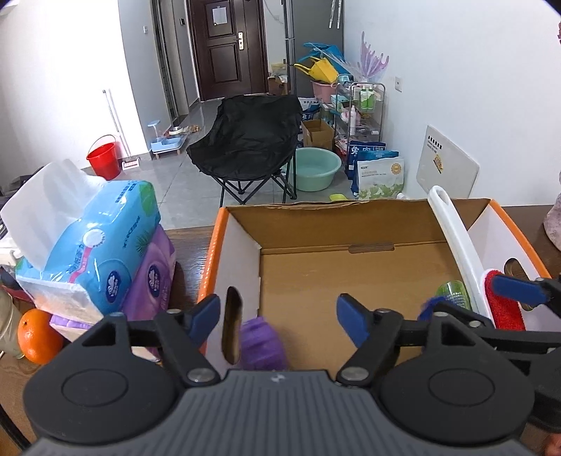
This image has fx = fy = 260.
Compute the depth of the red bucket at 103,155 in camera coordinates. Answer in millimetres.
1929 mm
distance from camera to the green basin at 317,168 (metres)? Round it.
1.72 m
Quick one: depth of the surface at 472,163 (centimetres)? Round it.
81 cm
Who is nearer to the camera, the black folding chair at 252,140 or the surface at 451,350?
The surface at 451,350
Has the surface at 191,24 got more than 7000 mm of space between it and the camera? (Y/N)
N
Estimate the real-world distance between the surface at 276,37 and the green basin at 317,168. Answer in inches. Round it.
120 in
